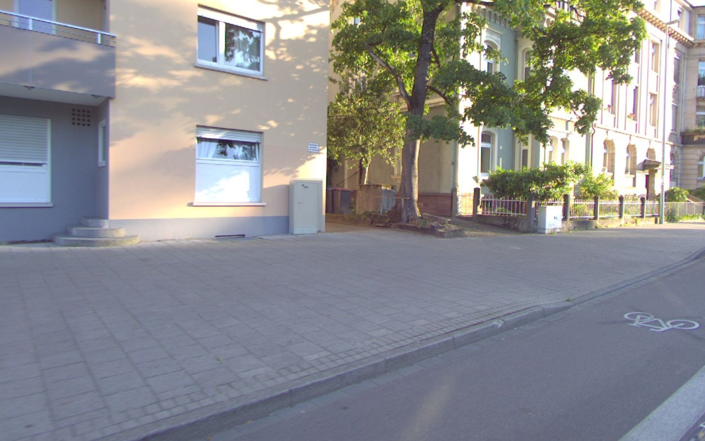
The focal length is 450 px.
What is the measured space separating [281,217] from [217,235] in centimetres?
178

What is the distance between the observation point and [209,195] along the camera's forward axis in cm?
1110

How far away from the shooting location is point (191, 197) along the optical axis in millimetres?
10701

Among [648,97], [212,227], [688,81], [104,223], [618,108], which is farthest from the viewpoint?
[688,81]

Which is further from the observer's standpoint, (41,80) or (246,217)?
(246,217)

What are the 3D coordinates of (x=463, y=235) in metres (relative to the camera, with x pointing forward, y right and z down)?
(13.51, 3.33, 0.43)

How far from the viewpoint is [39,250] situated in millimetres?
8322

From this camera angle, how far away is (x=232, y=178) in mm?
11431

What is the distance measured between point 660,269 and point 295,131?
30.3ft

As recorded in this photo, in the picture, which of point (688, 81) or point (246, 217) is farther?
point (688, 81)

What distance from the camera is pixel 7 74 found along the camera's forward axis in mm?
8266

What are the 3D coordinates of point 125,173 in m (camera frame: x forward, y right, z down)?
(9.78, -4.94, -0.98)

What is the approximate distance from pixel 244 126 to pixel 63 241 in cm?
467

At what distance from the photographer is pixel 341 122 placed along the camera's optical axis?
16941 mm

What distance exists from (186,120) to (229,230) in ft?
8.98

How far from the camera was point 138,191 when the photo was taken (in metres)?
9.96

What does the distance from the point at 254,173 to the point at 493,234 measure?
7756 millimetres

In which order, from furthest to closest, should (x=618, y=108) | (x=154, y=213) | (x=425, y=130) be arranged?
(x=618, y=108)
(x=425, y=130)
(x=154, y=213)

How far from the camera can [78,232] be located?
9267 mm

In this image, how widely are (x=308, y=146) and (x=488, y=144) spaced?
1089cm

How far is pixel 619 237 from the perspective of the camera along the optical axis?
15.1 metres

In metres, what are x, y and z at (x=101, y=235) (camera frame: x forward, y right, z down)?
(9.29, -5.16, 0.28)

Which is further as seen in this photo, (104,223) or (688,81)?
(688,81)
